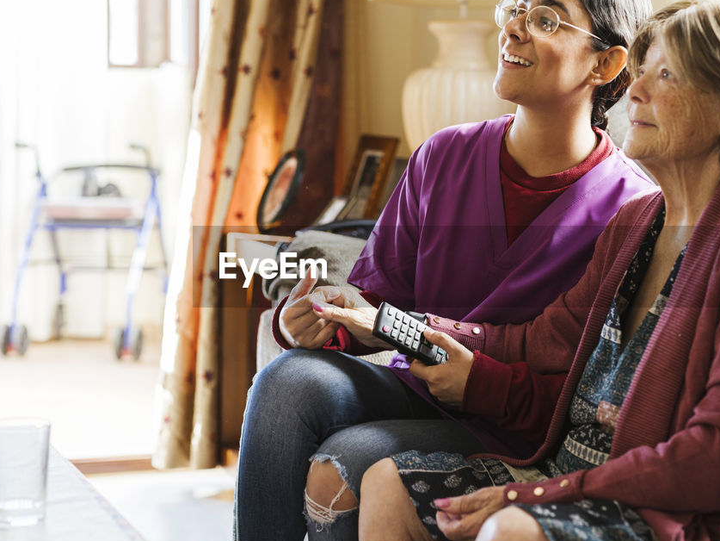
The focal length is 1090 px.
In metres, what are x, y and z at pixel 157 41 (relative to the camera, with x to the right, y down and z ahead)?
(-0.85, -0.95, 4.57)

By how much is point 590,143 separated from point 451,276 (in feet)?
0.98

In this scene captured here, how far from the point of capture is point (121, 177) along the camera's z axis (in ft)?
15.3

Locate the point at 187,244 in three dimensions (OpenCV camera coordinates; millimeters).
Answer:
(-462, -70, 2936)

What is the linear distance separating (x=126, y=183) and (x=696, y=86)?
3691mm

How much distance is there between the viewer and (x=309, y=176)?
3048 millimetres

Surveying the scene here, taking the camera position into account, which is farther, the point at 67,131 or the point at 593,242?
the point at 67,131

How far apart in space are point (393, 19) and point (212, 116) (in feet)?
2.16

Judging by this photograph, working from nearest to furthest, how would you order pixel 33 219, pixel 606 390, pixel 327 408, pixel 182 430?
pixel 606 390 < pixel 327 408 < pixel 182 430 < pixel 33 219

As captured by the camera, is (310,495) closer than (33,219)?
Yes

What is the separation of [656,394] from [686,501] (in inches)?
5.1

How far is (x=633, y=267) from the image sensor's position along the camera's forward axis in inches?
53.4

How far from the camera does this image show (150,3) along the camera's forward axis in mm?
4459

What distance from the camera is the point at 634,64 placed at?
1.40 metres

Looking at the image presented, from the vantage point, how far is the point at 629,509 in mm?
1136

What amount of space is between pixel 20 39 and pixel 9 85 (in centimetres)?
19

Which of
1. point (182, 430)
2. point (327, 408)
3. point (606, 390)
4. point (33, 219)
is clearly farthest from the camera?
point (33, 219)

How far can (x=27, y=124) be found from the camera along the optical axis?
444cm

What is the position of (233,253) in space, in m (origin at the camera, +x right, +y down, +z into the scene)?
(-0.33, -0.04, 2.84)

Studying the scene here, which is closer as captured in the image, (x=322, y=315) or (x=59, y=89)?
(x=322, y=315)

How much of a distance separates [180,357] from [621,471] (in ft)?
6.53

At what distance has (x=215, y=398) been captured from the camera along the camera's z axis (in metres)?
2.97

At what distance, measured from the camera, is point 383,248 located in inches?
71.0
